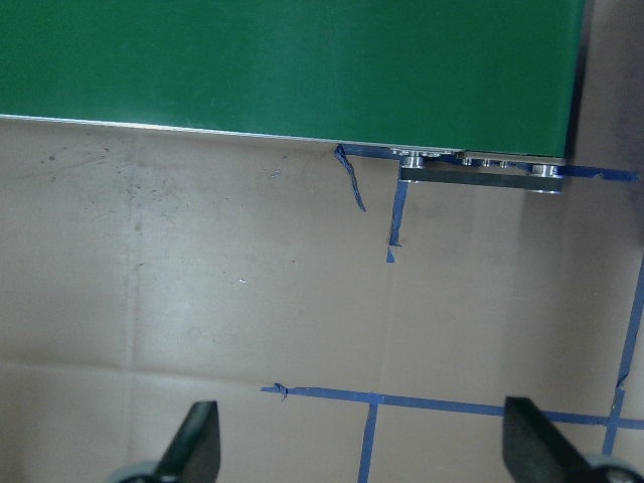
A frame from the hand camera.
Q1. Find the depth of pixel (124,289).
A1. 458 mm.

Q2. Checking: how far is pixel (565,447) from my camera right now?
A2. 114 mm.

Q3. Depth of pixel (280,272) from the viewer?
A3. 451 mm.

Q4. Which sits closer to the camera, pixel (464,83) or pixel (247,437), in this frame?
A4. Pixel (464,83).

